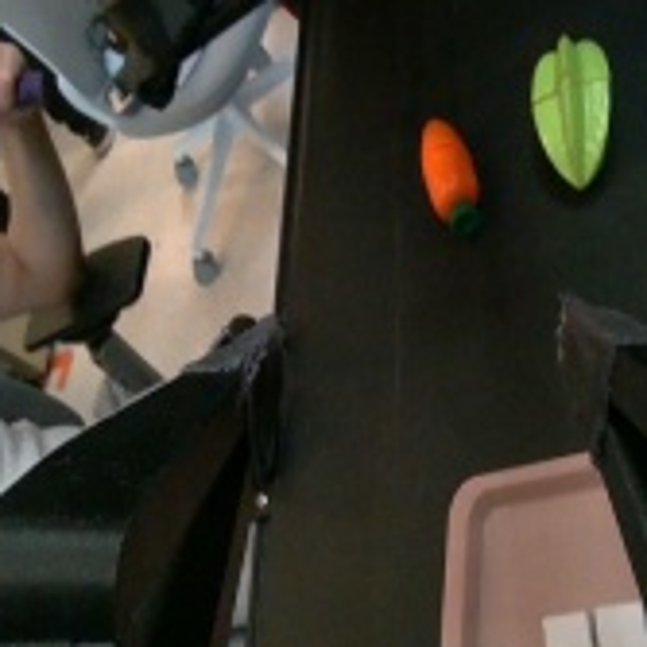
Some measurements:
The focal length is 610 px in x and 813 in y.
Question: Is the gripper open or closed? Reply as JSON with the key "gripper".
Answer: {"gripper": "open"}

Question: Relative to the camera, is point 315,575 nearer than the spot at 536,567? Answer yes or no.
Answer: no

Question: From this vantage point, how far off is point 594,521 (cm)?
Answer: 31.3 centimetres

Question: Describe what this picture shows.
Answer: A gripper's two dark jaws reach over a dark table holding a toy carrot, a green leaf-shaped toy and a pink tray, with a person's arm and office chairs off to the left.

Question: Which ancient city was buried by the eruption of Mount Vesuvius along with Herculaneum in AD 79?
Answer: Pompeii was buried by the eruption.

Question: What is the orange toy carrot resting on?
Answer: The dark tabletop

